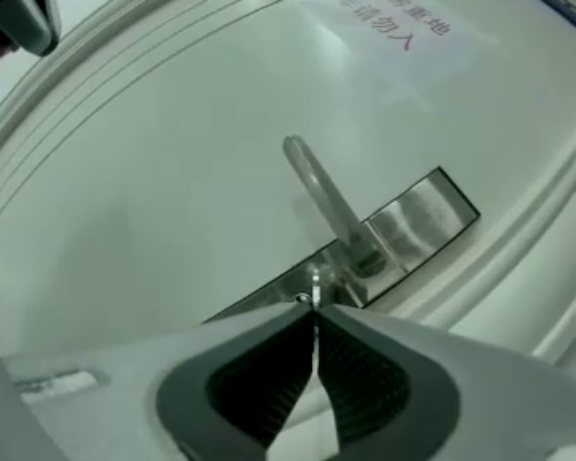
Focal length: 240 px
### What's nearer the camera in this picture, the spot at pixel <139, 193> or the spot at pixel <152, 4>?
the spot at pixel <139, 193>

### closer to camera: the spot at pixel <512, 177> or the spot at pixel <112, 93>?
the spot at pixel <512, 177>

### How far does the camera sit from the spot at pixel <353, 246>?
17.6 cm

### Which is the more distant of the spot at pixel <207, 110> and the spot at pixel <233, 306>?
the spot at pixel <207, 110>

